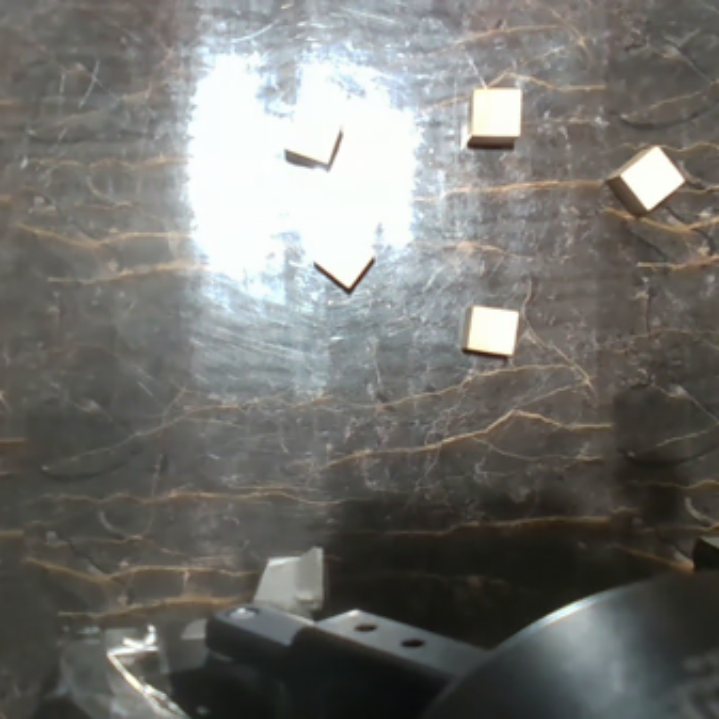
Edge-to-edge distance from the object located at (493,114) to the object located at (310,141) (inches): 2 inches
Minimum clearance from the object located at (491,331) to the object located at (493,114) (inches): 3 inches
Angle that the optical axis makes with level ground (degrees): 88 degrees
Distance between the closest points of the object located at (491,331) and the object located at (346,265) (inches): 2 inches
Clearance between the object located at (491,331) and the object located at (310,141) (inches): 3 inches
